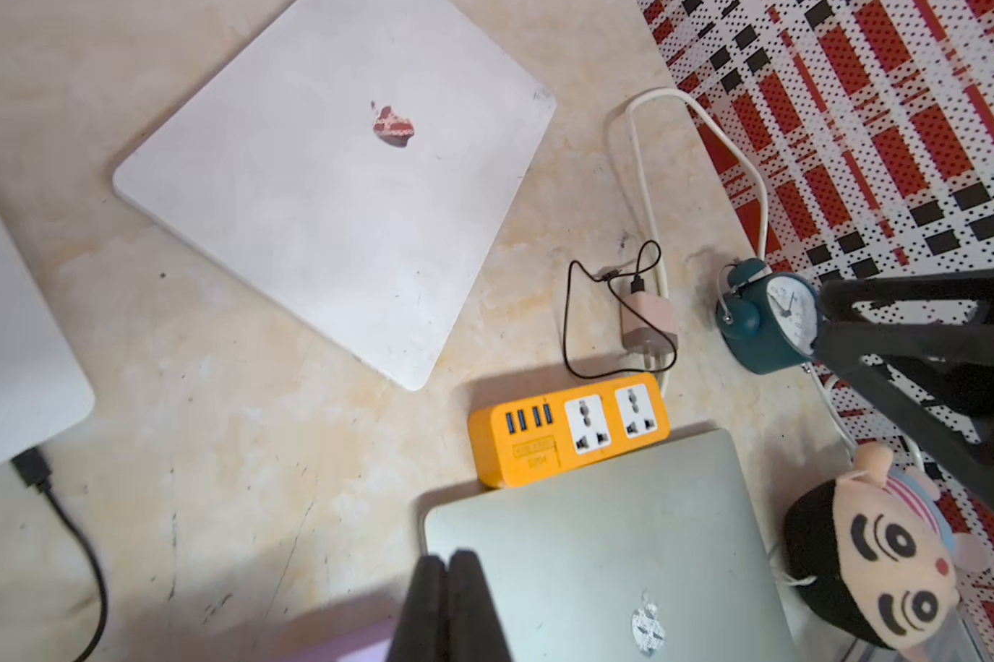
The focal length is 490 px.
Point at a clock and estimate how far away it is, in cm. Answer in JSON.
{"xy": [765, 309], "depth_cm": 44.8}
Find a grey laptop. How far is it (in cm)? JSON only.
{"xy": [631, 532], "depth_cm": 35.1}
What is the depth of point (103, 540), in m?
0.231
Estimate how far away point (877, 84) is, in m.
0.499
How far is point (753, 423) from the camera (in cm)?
47.1
